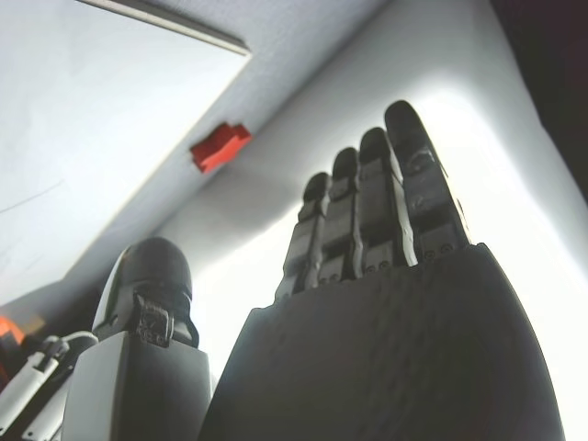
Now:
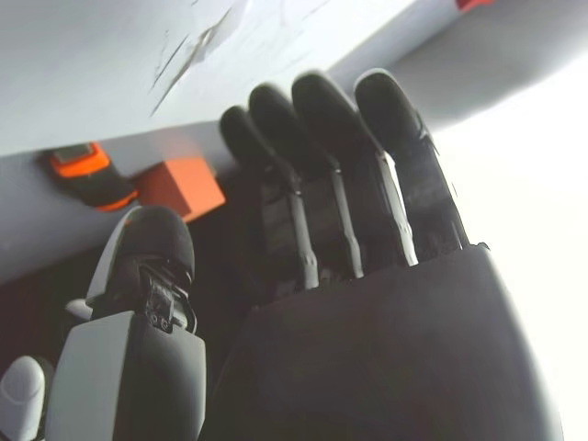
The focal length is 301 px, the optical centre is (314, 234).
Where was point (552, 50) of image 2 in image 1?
[302, 177]
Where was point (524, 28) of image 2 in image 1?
[277, 163]
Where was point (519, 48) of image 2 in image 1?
[280, 177]
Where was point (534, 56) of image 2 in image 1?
[292, 182]
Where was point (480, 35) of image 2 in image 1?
[250, 169]
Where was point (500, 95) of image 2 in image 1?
[282, 210]
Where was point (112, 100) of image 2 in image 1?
out of view
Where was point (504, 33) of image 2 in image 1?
[266, 167]
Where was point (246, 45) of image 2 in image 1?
out of view
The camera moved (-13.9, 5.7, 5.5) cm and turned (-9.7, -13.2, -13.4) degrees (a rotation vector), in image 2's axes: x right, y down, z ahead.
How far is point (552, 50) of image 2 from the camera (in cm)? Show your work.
Same point in image 1: (302, 177)
Lens distortion: small
Without the rotation = (302, 177) rotated by (9.7, 13.2, 13.4) degrees = (394, 127)
Shift in x = 394 - 552 = -158 px
Pixels from centre = 394 - 314 = 80 px
Depth = (focal length · move right - pixels from centre · move ahead) / shift = (301 · (-13.9) - 80 · 5.5) / (-158) = (-4183.9 - 440) / (-158) = -4623.9 / (-158) = 29.3 cm
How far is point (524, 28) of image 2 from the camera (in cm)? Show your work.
Same point in image 1: (277, 163)
Lens distortion: small
Without the rotation = (277, 163) rotated by (9.7, 13.2, 13.4) degrees = (371, 107)
Shift in x = 371 - 524 = -153 px
Pixels from centre = 371 - 314 = 57 px
Depth = (focal length · move right - pixels from centre · move ahead) / shift = (301 · (-13.9) - 57 · 5.5) / (-153) = (-4183.9 - 313.5) / (-153) = -4497.4 / (-153) = 29.4 cm
